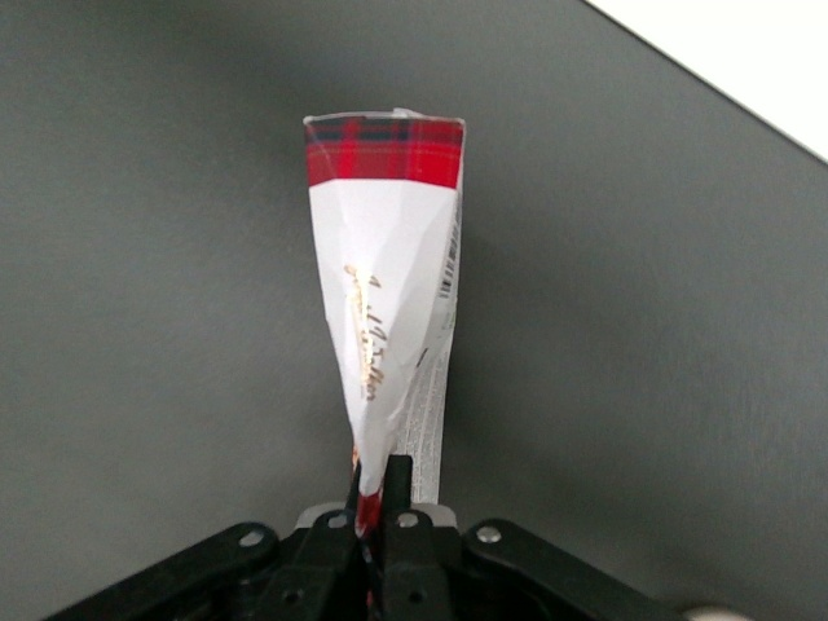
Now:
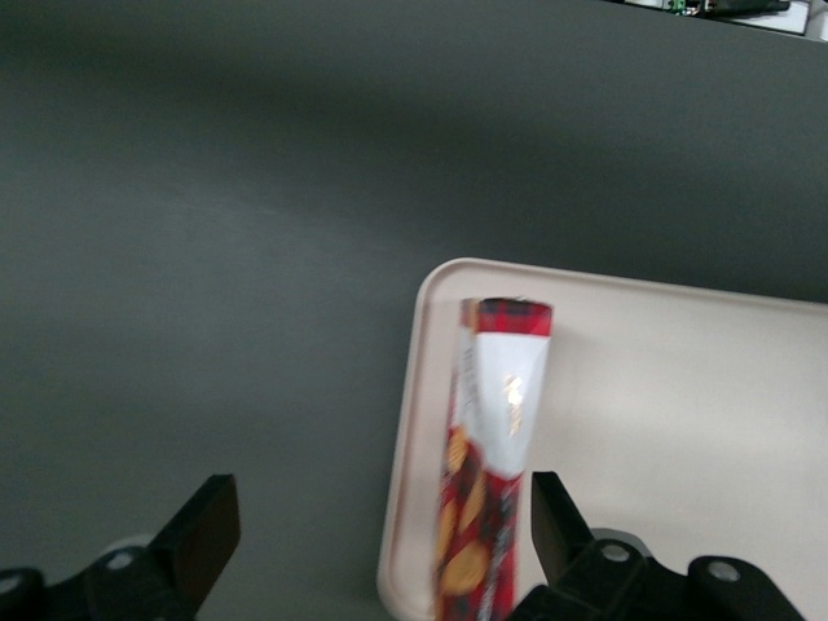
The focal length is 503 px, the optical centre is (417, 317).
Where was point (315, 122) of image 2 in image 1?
[586, 329]
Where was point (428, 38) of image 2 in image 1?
[787, 273]
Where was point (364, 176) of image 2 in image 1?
[626, 436]
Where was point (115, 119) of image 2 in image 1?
[293, 205]
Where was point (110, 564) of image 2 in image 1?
on the gripper
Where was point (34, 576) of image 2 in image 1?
on the gripper
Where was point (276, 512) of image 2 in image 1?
out of view
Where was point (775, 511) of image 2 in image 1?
out of view
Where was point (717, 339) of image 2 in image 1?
out of view
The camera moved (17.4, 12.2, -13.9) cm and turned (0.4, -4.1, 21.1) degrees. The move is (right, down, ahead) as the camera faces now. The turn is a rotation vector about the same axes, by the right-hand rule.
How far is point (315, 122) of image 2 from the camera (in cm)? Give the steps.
Match in image 1: (586, 329)
Lens distortion: small
With the camera's turn undone = (586, 329) rotated by (-0.4, 4.1, -21.1) degrees = (620, 263)
Disparity in x = 620 − 315 = 305 px
Pixels from centre = 620 − 417 = 203 px
Depth = (focal length × move right − pixels from centre × move ahead) ÷ disparity = (503 × 17.4 − 203 × (-13.9)) ÷ 305 = (8752.2 − (-2821.7)) ÷ 305 = 11573.9 ÷ 305 = 37.9 cm
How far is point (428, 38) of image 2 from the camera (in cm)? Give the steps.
Match in image 1: (787, 273)
Lens distortion: small
With the camera's turn undone = (787, 273) rotated by (-0.4, 4.1, -21.1) degrees = (801, 130)
Disparity in x = 801 − 428 = 373 px
Pixels from centre = 801 − 417 = 384 px
Depth = (focal length × move right − pixels from centre × move ahead) ÷ disparity = (503 × 17.4 − 384 × (-13.9)) ÷ 373 = (8752.2 − (-5337.6)) ÷ 373 = 14089.8 ÷ 373 = 37.8 cm
